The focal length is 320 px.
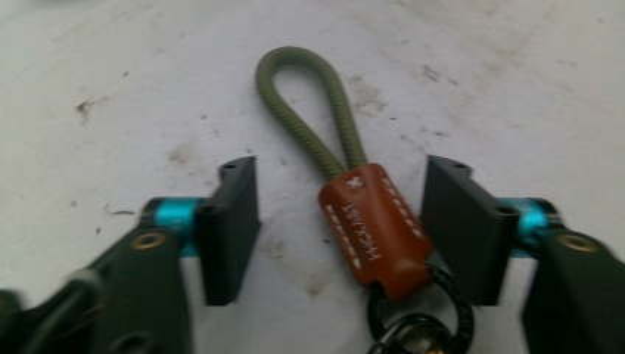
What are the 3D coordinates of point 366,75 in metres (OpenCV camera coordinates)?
(0.023, -0.043, 0.135)

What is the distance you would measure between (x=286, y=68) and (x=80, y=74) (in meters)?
0.092

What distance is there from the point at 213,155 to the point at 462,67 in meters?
0.109

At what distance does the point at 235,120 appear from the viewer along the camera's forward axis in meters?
0.127

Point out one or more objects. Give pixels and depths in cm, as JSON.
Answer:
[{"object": "keychain", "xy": [372, 221], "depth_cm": 9.3}]

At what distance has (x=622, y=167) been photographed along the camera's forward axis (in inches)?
4.42

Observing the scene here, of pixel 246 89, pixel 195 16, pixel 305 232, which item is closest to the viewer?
pixel 305 232

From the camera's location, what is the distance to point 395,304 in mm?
94

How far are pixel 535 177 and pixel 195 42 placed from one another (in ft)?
0.497

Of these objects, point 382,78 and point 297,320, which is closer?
point 297,320

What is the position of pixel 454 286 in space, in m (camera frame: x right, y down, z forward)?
(0.039, 0.031, 0.089)

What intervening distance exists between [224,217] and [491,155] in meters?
0.098

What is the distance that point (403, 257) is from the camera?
8.8 cm

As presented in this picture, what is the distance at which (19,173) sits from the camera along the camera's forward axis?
0.119 m

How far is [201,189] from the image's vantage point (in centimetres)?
11.4

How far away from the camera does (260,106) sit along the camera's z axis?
0.424ft

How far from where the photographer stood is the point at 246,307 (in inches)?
3.76

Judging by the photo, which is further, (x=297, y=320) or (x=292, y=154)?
(x=292, y=154)
